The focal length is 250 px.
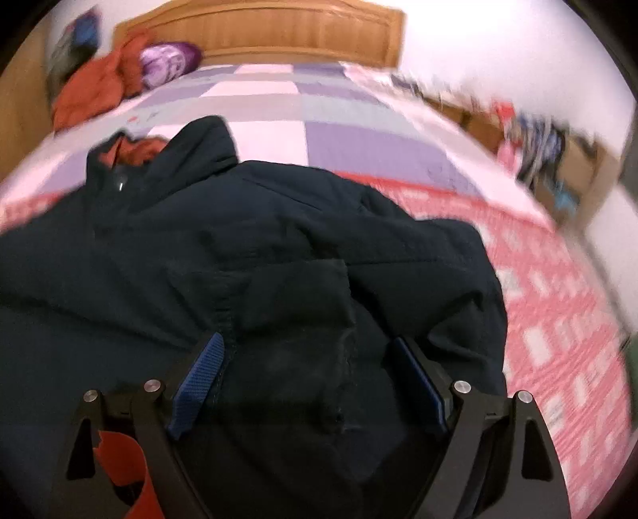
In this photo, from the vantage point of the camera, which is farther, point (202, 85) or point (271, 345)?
point (202, 85)

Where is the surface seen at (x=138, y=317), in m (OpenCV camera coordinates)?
(-0.099, 0.027, 0.111)

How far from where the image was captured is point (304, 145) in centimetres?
34.9

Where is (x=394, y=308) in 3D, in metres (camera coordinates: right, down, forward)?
(0.042, 0.021, 0.121)

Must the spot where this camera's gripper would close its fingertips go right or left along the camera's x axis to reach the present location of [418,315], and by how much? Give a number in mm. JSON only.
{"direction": "right", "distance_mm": 55}

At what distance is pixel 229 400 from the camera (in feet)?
0.300

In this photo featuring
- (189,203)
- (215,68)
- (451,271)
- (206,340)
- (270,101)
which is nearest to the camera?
(206,340)

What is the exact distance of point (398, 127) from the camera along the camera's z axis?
50.8cm

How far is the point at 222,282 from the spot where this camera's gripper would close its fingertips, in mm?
60

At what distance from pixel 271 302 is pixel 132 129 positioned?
0.637 metres

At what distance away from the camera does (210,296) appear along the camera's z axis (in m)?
0.128

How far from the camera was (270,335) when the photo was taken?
11.8cm

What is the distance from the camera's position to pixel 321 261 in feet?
0.430

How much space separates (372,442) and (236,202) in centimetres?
17.9

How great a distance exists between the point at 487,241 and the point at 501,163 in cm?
196.4

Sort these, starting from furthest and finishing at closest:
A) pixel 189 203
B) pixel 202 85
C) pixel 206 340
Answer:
pixel 202 85 > pixel 189 203 > pixel 206 340

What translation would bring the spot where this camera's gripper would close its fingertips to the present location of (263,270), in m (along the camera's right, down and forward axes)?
(-0.029, -0.035, 0.006)

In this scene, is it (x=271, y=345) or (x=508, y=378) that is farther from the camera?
(x=508, y=378)

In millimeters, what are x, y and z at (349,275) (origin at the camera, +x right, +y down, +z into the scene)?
(19, 4, 130)

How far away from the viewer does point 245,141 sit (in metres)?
0.347

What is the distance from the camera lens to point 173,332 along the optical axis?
0.113 m

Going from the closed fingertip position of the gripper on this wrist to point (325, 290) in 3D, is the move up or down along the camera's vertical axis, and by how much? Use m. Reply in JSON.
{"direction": "up", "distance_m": 0.026}

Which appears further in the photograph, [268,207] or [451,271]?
[268,207]

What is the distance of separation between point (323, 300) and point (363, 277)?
0.026 m

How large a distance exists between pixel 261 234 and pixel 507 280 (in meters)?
0.266

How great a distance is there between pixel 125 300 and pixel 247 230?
0.091 m

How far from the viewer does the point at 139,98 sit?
68.2cm
